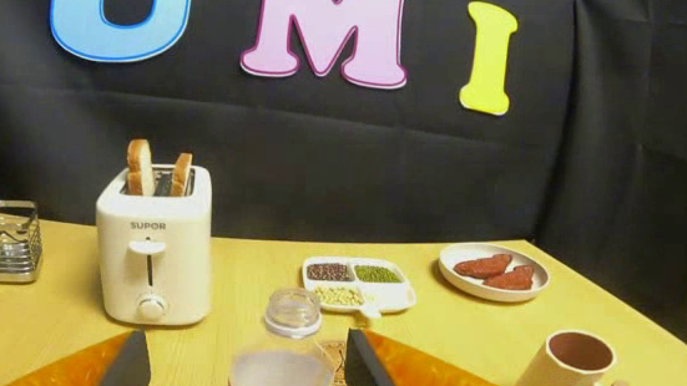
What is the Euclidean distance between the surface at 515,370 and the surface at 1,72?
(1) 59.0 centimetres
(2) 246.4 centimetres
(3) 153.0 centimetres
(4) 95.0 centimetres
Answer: (4)
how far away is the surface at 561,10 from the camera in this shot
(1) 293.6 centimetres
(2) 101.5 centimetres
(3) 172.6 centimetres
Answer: (2)
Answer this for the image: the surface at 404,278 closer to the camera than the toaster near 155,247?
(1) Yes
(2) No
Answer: (2)
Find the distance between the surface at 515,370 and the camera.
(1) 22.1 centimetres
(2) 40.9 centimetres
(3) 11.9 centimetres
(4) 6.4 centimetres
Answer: (2)
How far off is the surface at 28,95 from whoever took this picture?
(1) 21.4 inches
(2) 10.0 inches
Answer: (1)
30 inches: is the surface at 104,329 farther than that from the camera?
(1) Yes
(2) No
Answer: (2)
